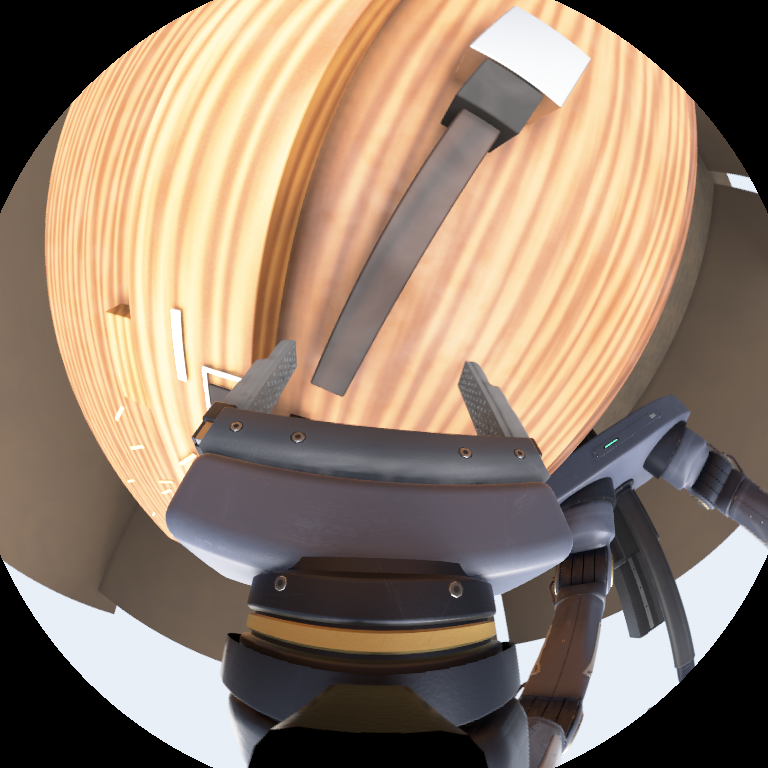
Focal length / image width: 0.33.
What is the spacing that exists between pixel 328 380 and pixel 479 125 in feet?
0.716

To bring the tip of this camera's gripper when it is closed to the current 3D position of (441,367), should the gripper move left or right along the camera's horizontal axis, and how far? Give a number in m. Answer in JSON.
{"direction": "right", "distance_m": 0.057}

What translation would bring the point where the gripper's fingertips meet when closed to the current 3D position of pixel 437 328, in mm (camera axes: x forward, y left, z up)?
(53, -50, 35)

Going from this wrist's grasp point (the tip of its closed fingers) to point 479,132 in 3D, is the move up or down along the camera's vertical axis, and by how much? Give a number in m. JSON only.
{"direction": "up", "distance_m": 0.145}

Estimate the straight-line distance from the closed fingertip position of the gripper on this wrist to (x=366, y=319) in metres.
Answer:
0.032

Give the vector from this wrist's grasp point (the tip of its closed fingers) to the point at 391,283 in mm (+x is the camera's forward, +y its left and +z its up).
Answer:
(-8, -7, 51)

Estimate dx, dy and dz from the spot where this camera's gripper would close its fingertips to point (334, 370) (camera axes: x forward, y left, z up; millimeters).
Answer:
(28, 35, -3)

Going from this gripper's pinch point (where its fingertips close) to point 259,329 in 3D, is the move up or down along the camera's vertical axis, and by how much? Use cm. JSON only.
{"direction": "up", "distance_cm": 2.3}

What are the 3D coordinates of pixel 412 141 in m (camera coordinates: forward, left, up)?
(0.129, -0.022, 0.184)

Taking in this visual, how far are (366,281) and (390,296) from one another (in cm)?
1.9

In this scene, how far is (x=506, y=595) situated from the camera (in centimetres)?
180.1

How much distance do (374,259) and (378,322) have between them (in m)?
0.043

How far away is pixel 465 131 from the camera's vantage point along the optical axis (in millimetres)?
96

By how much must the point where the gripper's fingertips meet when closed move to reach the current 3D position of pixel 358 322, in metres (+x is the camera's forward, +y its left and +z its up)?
(0.007, 0.015, 0.029)

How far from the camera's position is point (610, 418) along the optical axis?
133.3 centimetres

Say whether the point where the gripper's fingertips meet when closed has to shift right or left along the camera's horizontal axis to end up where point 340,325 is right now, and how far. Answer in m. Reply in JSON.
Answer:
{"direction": "left", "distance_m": 0.028}

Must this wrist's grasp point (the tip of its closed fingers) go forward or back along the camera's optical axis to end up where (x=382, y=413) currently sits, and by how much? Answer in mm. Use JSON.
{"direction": "forward", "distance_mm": 105}

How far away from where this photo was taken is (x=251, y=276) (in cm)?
12.3

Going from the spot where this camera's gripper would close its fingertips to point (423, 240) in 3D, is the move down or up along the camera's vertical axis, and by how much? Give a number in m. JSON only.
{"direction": "up", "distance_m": 0.076}

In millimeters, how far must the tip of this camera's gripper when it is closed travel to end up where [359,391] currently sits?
94
